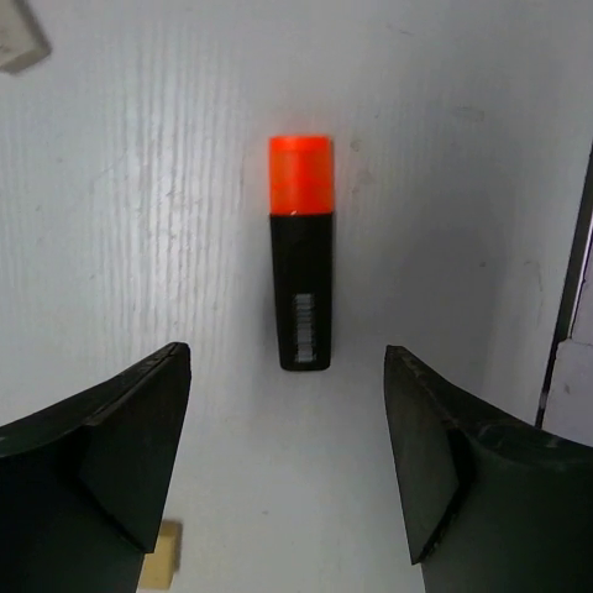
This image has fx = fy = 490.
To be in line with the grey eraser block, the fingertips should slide 11.5 cm to the left.
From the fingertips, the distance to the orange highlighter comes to 7.1 cm.
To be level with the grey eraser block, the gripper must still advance 12.1 cm.
